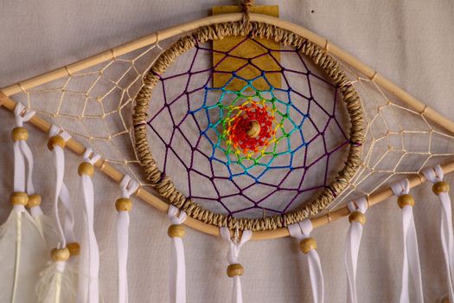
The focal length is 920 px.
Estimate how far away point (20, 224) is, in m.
0.65
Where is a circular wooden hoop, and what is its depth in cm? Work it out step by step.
Pixel: (285, 41)
Opposite edges: (133, 119), (363, 132)
Size in pixels = sqrt((363 - 133)^2 + (132 - 119)^2) = 230 px
Physical size ≈ 17.2 cm
Depth = focal length * physical size / size in pixels = 920 * 17.2 / 230 = 68.8 cm
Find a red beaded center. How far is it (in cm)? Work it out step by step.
Pixel: (246, 125)
Opposite edges: (240, 149), (262, 103)
Size in pixels = sqrt((262 - 240)^2 + (149 - 103)^2) = 51 px
Physical size ≈ 3.8 cm
Depth = focal length * physical size / size in pixels = 920 * 3.8 / 51 = 68.5 cm
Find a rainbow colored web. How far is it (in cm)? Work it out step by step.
Pixel: (227, 121)
Opposite edges: (149, 119), (348, 144)
Size in pixels = sqrt((348 - 149)^2 + (144 - 119)^2) = 201 px
Physical size ≈ 15.2 cm
Depth = focal length * physical size / size in pixels = 920 * 15.2 / 201 = 69.6 cm
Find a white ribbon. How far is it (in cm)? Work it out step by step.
Pixel: (62, 191)
Opposite edges: (55, 125), (66, 245)
Size in pixels = sqrt((66 - 55)^2 + (245 - 125)^2) = 121 px
Physical size ≈ 8.7 cm
Depth = focal length * physical size / size in pixels = 920 * 8.7 / 121 = 66.1 cm
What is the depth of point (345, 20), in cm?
71.6
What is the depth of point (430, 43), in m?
0.72
